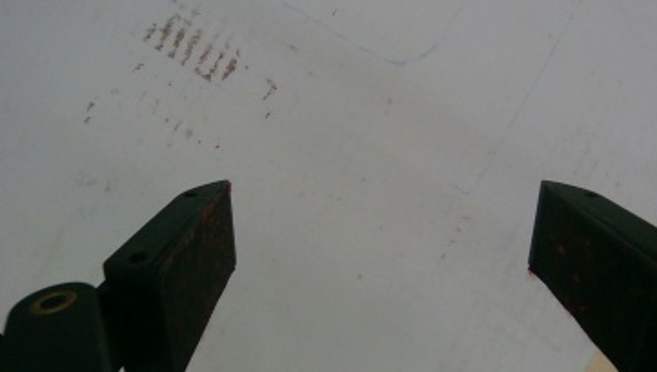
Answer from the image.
Measured from the camera, the point at (519, 30) is 309 millimetres away.
In this image, the depth of the point at (526, 157) is roughly 298 millimetres.
The point at (202, 41) is at a depth of 326 millimetres.
